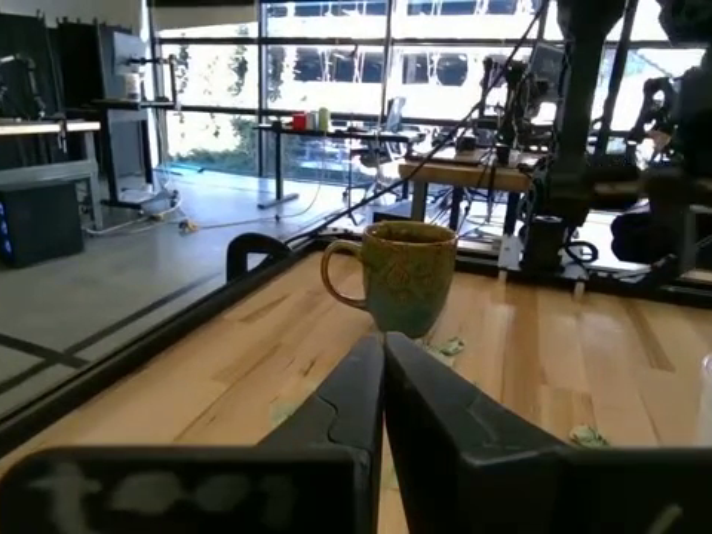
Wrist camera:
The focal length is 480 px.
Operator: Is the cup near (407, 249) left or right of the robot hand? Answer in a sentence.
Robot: I'd say right.
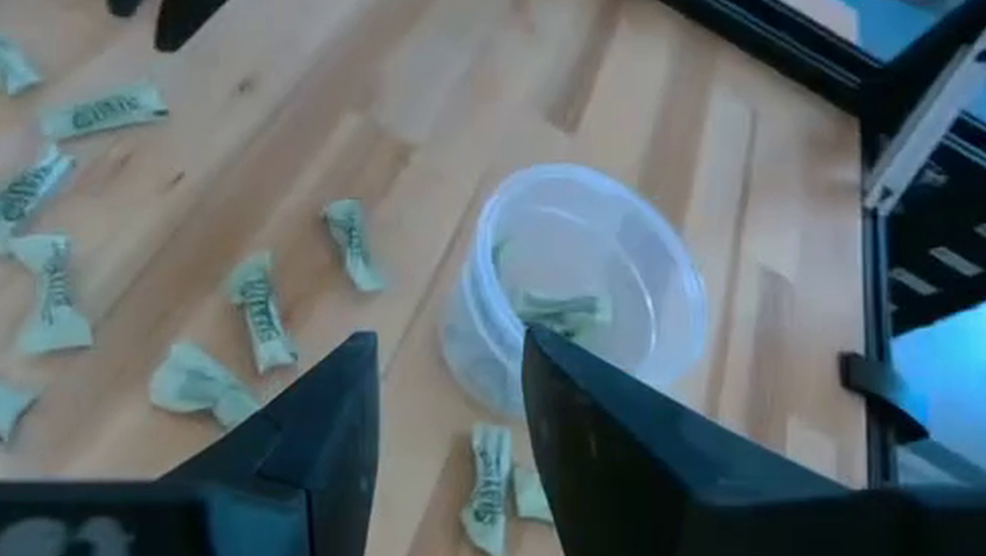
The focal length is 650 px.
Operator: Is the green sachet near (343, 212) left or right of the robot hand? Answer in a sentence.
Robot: I'd say left.
